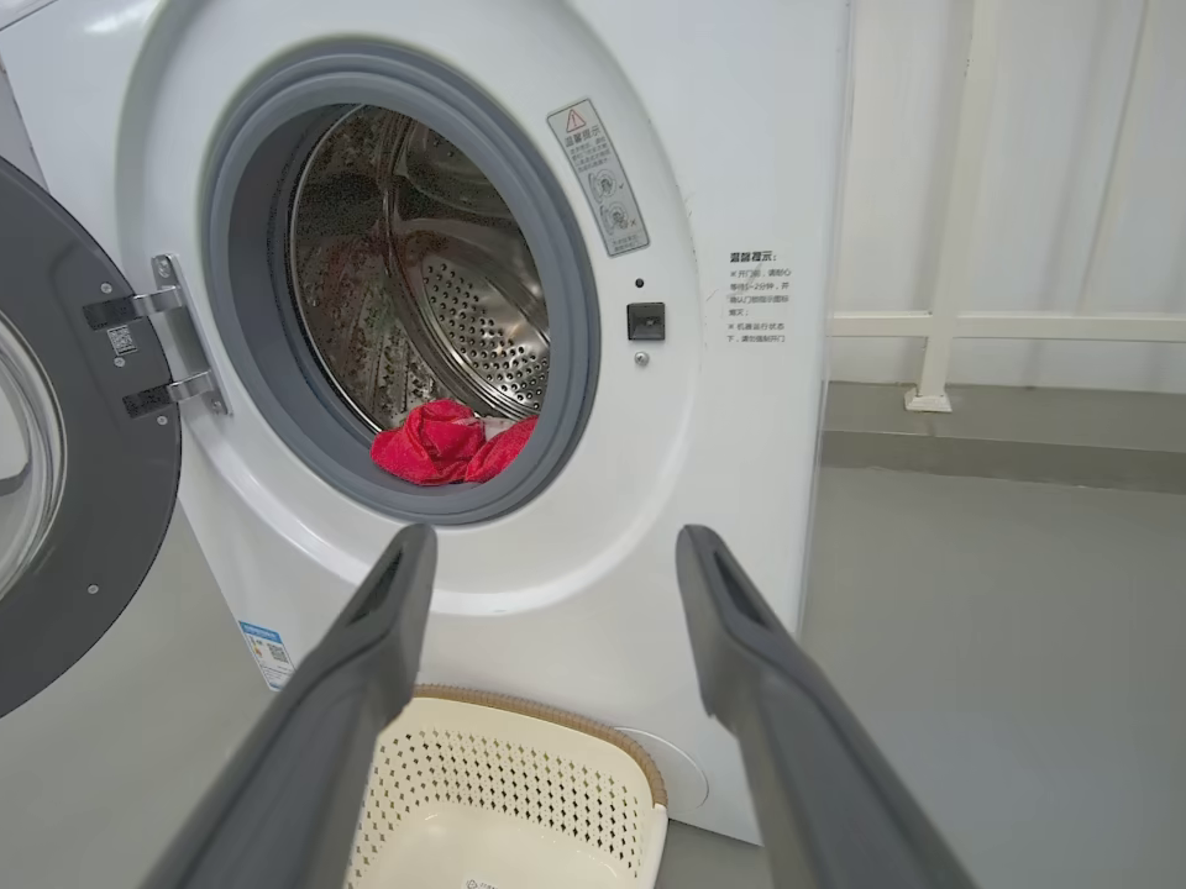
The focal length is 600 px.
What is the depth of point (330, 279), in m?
0.697
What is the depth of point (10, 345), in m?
0.397
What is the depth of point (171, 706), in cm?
74.4
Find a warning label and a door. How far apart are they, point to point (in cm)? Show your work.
Warning label: pixel (597, 175), depth ≈ 32.1 cm
Door: pixel (117, 531), depth ≈ 47.4 cm
Difference in the image plane ≈ 42.3 cm
Depth difference = 47.4 − 32.1 = 15.3 cm
Distance = √(difference in the image plane² + depth difference²) = √(42.3² + 15.3²) = 45.0 cm
